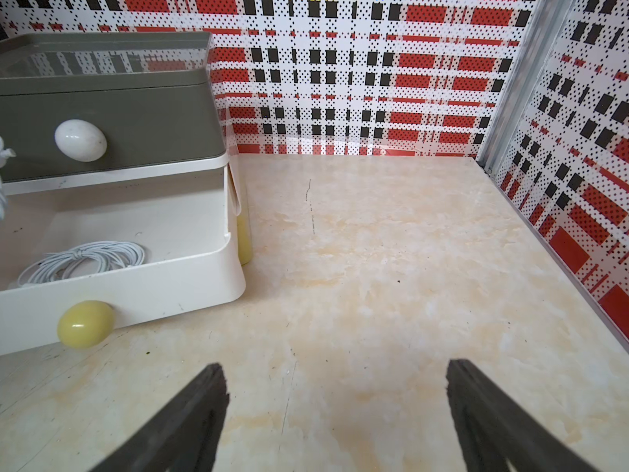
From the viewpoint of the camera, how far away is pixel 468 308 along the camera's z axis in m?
0.305

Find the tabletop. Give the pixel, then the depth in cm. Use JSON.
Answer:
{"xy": [383, 265], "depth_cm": 35.6}

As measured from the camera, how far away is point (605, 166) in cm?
34.2

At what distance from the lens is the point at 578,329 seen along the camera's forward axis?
0.280m

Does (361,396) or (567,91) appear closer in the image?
(361,396)

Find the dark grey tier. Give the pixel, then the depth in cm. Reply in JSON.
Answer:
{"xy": [139, 123], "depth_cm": 23.1}

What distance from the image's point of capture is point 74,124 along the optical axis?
0.692 ft

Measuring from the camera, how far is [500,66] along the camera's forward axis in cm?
48.0

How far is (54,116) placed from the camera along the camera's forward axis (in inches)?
8.54

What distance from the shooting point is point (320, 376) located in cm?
26.1

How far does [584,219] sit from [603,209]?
31mm

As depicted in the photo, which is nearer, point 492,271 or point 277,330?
point 277,330

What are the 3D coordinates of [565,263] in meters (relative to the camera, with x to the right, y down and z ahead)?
(0.417, 0.042, 0.406)

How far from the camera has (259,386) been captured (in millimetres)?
257

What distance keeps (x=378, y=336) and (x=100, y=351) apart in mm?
288

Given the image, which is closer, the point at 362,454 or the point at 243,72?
the point at 362,454

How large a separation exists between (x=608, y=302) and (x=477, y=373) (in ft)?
1.445

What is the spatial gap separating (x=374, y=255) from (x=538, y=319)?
0.670 ft

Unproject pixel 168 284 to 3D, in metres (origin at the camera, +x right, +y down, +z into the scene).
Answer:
(-0.108, 0.033, 0.207)
